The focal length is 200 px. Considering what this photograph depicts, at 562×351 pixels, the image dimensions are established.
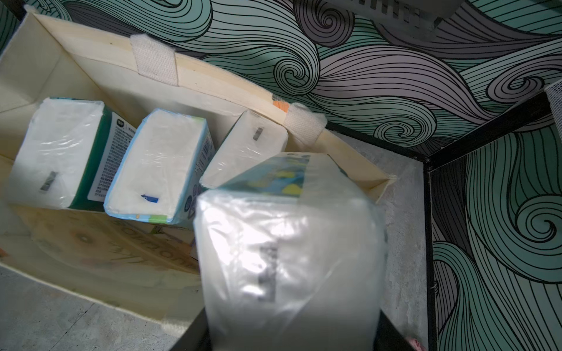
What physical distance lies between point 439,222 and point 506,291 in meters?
0.185

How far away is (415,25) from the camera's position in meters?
0.235

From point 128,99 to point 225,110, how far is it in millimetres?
126

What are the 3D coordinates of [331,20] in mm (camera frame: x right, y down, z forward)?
(97, -276, 373)

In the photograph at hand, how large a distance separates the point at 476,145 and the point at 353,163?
0.521m

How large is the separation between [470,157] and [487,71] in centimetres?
21.3

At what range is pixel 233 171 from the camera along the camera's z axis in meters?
0.187

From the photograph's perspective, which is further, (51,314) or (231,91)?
(51,314)

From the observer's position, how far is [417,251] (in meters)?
0.494

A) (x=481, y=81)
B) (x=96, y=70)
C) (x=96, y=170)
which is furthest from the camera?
(x=481, y=81)

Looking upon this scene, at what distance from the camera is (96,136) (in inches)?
6.98

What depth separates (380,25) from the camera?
0.354 meters

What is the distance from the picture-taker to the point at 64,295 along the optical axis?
354 mm

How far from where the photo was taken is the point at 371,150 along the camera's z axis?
1.852 ft

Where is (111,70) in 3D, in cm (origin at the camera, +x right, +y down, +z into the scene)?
(-18.0, -10.4, 21.5)

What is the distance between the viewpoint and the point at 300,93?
541 mm

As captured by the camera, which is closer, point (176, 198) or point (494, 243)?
point (176, 198)

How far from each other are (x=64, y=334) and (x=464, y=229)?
0.803 m

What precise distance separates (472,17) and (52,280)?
1.877ft

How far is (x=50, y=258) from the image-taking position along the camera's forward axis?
0.149 metres

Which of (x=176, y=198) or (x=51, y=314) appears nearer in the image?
(x=176, y=198)

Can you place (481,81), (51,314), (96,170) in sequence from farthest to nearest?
(481,81) > (51,314) > (96,170)

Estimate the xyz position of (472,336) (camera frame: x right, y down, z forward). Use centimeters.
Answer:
(37.1, 29.1, 37.5)
